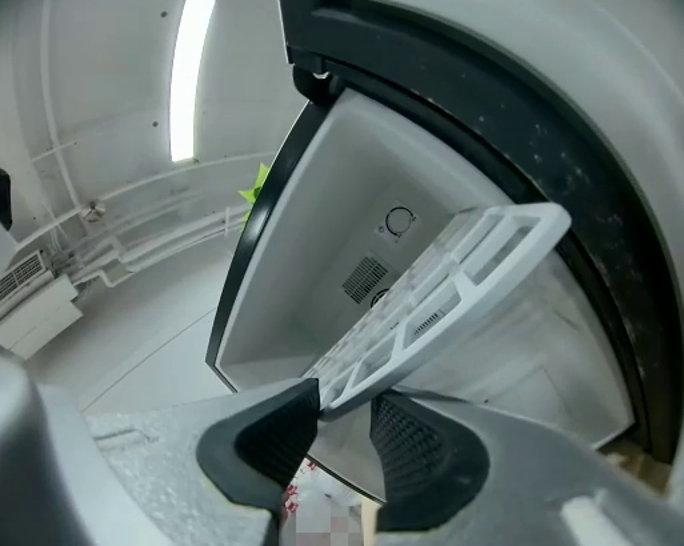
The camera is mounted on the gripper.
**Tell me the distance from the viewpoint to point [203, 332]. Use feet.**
5.6 ft

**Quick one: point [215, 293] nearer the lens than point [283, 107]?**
yes

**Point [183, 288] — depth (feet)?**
6.0 ft

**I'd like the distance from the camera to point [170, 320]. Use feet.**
5.2 ft

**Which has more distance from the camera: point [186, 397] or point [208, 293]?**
point [208, 293]

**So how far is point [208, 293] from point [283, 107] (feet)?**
9.4 ft

